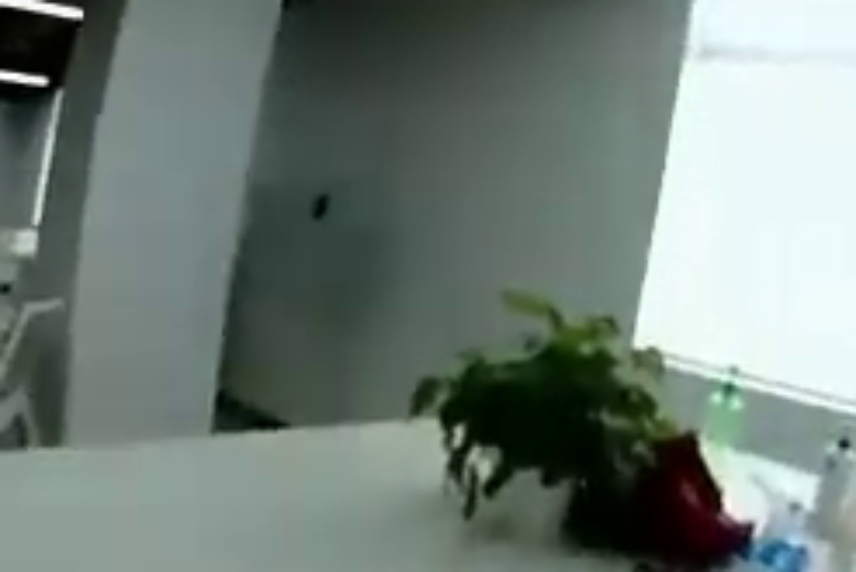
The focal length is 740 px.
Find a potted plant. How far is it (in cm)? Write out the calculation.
Position in the image: (559, 410)
Edges: (462, 504), (661, 405)
Apparent size = √((661 − 462)² + (504 − 405)²) = 222 px
True size ≈ 33.1 cm
Depth = focal length × true size / apparent size = 740 × 33.1 / 222 = 110.3 cm
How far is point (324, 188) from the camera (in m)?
3.530
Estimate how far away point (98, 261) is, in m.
2.565
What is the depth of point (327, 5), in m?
3.583
